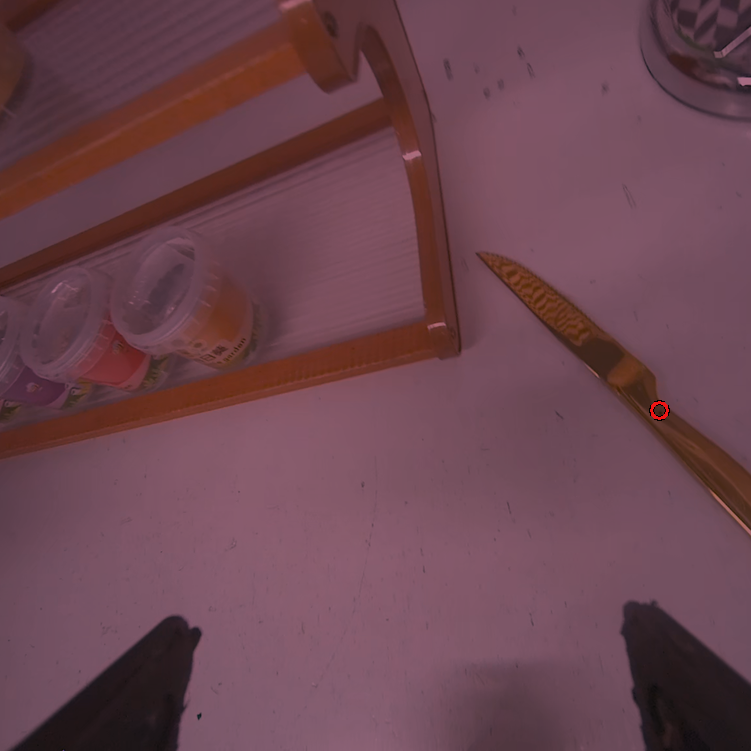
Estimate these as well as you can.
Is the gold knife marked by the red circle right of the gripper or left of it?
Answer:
Going by the photo, right.
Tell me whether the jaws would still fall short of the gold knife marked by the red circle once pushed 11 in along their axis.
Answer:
no
